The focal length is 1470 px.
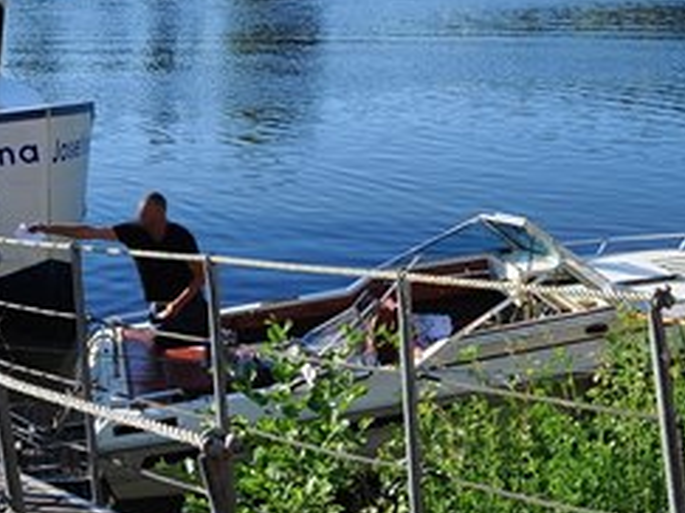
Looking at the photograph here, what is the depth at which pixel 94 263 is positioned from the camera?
17216mm

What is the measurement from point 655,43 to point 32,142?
91.6ft

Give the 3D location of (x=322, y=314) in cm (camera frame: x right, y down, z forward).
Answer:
(-16, 45, 1145)

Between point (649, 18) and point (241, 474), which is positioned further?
point (649, 18)

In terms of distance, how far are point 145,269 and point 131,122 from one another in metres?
18.5

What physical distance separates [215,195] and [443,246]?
502 cm

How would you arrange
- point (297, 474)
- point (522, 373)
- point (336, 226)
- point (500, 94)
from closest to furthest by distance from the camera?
point (297, 474)
point (522, 373)
point (336, 226)
point (500, 94)

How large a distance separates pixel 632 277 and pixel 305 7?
3919 centimetres

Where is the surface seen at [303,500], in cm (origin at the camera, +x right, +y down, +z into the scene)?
(-16, 96, 575)

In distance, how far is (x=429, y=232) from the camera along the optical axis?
19060 millimetres

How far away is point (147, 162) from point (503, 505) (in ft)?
62.4

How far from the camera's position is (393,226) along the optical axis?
1958cm

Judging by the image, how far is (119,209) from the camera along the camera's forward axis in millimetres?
20811

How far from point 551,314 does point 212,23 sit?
34.9 metres

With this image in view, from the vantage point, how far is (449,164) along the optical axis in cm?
2361

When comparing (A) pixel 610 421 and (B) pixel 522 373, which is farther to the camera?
(B) pixel 522 373

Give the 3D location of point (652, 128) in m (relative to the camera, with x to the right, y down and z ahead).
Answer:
(5.42, -2.24, 26.19)

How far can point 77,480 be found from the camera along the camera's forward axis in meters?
7.93

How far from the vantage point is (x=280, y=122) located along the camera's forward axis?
1091 inches

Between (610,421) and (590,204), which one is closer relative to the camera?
(610,421)

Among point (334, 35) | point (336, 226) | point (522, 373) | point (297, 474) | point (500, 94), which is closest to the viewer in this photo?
point (297, 474)

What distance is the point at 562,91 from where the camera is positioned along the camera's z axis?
3070 cm

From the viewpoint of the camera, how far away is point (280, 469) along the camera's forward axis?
595 centimetres
